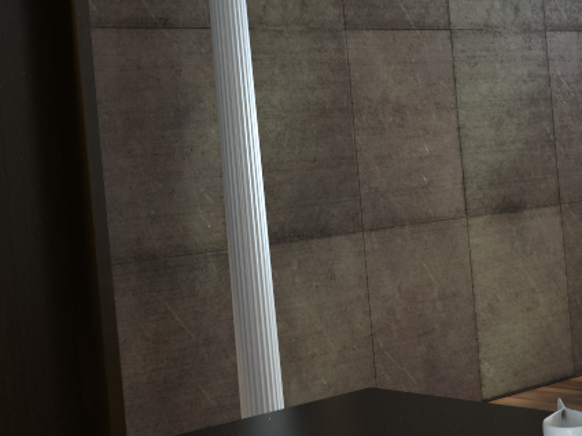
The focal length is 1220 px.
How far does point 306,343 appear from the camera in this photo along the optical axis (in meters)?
5.81

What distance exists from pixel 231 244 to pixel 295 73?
98 cm

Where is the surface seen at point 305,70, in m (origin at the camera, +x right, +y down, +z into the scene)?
(0.07, -0.71, 5.83)

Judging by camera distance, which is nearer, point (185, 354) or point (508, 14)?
point (185, 354)

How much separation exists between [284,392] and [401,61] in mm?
1781

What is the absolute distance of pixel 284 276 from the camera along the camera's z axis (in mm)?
5740

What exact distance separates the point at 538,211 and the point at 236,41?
2.35 meters

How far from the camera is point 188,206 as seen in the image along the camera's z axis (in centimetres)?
544

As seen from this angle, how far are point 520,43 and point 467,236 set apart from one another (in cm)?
117

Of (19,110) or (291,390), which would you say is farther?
(291,390)

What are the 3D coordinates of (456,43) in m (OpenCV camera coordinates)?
(0.88, -0.94, 6.42)

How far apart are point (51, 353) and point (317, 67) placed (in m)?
1.81

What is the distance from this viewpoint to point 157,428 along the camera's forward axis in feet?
17.5

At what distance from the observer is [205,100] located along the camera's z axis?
5.50 meters

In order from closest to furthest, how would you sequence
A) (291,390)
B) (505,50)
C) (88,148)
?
(88,148)
(291,390)
(505,50)

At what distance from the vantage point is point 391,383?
6.11m

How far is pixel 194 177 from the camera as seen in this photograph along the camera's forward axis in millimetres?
5460

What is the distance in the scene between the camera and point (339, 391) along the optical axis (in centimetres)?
592

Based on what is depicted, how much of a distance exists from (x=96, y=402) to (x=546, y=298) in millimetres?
2729

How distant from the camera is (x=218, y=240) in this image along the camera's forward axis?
18.2 ft

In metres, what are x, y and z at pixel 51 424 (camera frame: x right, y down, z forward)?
(-1.00, 0.87, 5.31)

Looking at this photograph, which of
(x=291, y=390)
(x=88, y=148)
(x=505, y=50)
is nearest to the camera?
(x=88, y=148)

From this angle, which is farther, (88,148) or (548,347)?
(548,347)
